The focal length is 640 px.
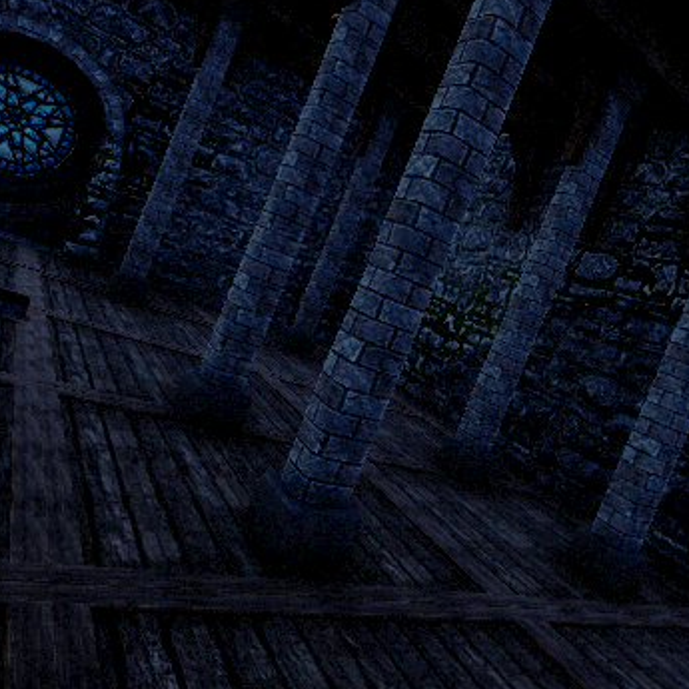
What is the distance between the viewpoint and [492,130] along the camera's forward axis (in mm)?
3929

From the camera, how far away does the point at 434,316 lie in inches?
541

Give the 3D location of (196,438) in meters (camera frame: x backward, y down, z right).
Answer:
(-5.88, 0.81, -1.22)

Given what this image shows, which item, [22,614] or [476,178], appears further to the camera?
[476,178]

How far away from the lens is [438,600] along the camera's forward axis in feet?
13.8

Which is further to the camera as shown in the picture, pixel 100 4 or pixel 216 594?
pixel 100 4

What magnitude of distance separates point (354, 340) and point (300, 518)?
1.13 meters

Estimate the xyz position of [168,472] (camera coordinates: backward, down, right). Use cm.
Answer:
(-492, 92, -121)

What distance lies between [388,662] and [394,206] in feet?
8.72

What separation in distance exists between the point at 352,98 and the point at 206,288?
31.4 feet

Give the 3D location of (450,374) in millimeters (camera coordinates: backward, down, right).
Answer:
(-12534, 594, 2180)

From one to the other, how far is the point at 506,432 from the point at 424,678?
7.29m

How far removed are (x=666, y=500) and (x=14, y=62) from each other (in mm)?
14114

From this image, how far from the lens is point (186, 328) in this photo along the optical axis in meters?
11.3

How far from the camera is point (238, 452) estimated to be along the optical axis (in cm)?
590

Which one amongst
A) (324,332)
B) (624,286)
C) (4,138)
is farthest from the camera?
(324,332)

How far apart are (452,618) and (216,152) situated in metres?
12.4

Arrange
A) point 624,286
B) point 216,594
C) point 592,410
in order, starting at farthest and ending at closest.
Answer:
point 624,286
point 592,410
point 216,594

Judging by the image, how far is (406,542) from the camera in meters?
5.13

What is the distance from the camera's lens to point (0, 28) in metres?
12.5

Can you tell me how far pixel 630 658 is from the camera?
4.37 meters

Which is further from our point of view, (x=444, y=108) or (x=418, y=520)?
(x=418, y=520)

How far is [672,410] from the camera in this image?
547cm
